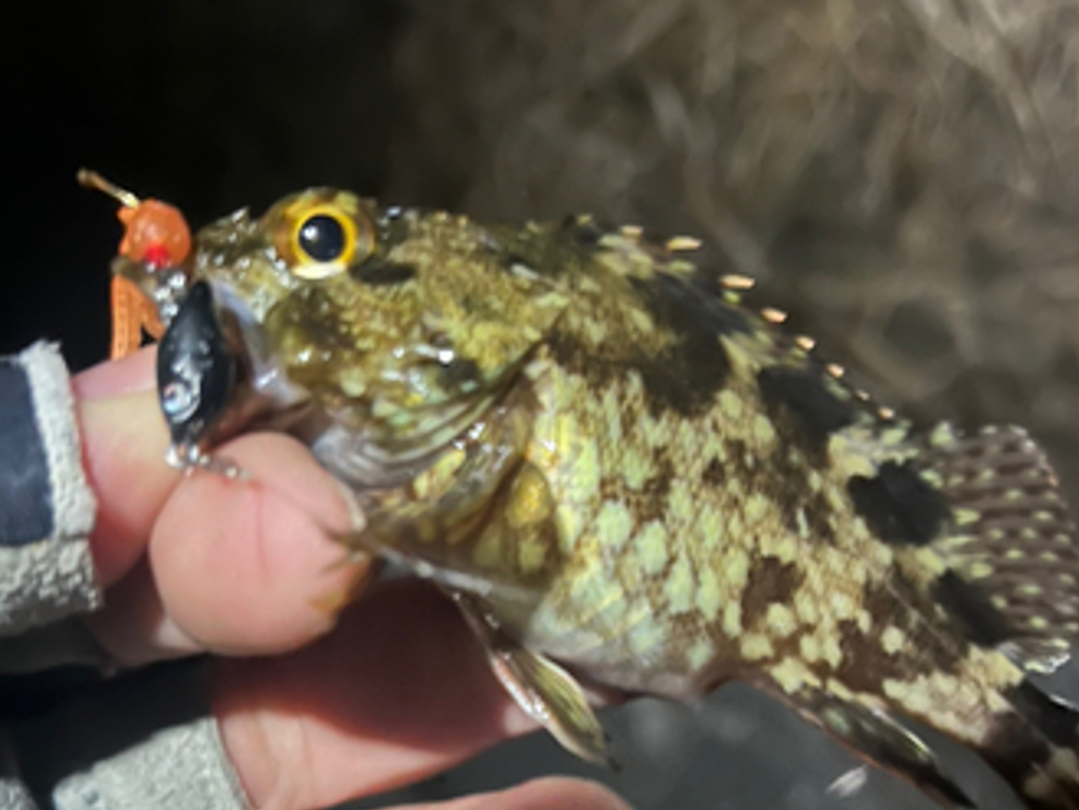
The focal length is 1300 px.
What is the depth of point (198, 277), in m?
0.12
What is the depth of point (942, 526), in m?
0.15
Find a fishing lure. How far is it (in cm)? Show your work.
Location: (139, 263)
Edge pixels: (136, 349), (142, 198)
Apparent span = sqrt((142 - 136)^2 + (349 - 198)^2) = 151 px
Physical span: about 1.4 cm
Distance = focal length * physical span / apparent span = 1300 * 1.4 / 151 = 12.1 cm
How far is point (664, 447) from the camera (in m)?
0.13
